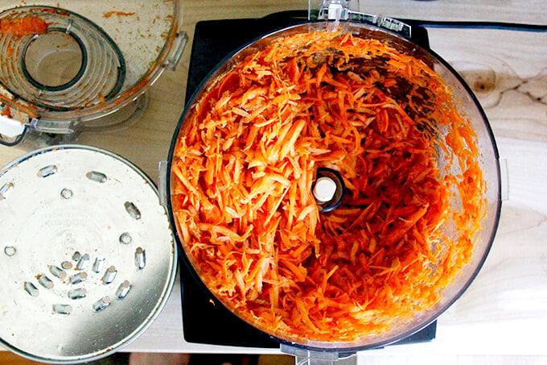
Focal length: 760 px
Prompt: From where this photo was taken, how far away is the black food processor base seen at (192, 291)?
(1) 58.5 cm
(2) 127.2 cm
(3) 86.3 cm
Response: (1)

